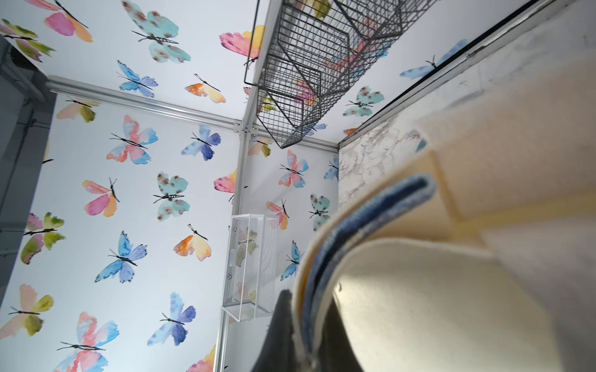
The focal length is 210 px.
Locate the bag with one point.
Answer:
(419,306)

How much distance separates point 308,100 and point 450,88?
339 millimetres

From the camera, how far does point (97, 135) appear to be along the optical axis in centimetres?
63.2

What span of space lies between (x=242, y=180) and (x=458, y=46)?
0.66 m

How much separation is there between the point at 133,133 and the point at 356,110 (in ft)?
2.37

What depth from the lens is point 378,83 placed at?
56.6 centimetres

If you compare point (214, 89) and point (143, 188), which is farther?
point (143, 188)

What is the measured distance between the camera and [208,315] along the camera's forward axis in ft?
2.19

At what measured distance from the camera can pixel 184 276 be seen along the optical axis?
0.66 metres

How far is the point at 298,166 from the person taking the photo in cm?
86.1

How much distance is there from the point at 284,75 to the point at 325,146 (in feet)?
1.39

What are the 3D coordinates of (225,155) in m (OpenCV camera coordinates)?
(-0.271, -0.100, 0.759)

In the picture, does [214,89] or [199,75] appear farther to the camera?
[214,89]

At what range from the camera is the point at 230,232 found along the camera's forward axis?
2.237 feet

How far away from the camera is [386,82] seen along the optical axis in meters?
0.56

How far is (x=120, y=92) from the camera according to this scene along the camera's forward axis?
2.076ft

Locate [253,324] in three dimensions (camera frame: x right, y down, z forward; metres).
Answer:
(-0.158, 0.447, 0.712)

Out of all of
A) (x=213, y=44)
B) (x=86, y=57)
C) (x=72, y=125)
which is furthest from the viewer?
(x=72, y=125)
